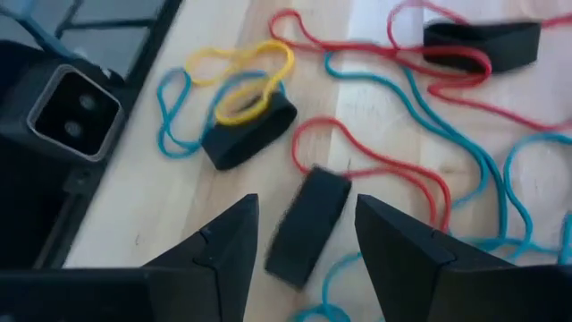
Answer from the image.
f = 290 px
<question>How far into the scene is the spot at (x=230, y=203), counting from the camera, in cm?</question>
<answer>16.0 centimeters from the camera.</answer>
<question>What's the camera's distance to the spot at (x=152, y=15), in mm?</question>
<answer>Close to 242 millimeters.</answer>
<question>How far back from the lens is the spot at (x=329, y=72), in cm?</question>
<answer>18.0 centimeters.</answer>
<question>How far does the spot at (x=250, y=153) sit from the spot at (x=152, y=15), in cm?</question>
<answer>About 16.7 centimeters.</answer>
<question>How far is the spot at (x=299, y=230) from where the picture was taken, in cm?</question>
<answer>Roughly 12.9 centimeters.</answer>
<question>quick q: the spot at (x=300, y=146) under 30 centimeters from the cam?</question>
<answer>yep</answer>
